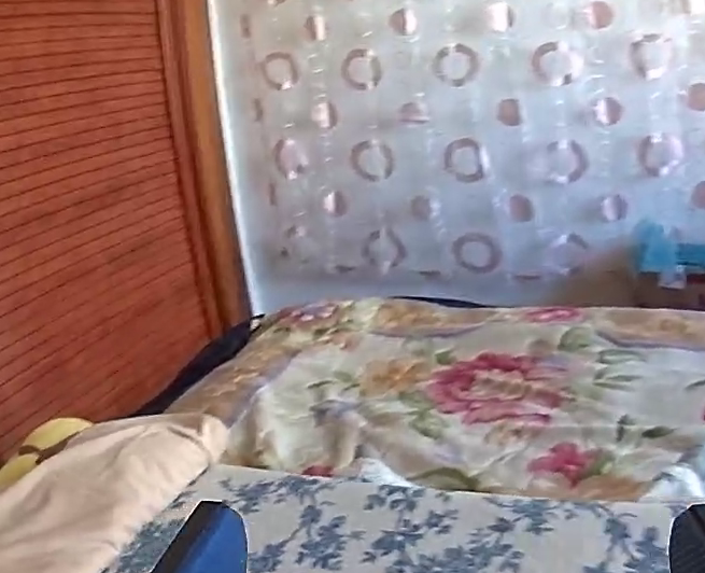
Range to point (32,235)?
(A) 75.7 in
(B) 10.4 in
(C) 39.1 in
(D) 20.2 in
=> (C)
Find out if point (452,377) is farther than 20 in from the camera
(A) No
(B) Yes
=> (B)
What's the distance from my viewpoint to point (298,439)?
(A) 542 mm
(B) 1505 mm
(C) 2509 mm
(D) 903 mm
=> (D)
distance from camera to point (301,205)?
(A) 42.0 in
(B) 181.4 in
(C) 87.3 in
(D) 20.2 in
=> (C)
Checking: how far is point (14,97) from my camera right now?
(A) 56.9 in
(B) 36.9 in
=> (B)
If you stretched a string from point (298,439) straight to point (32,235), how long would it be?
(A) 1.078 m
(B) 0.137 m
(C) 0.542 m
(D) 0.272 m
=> (C)
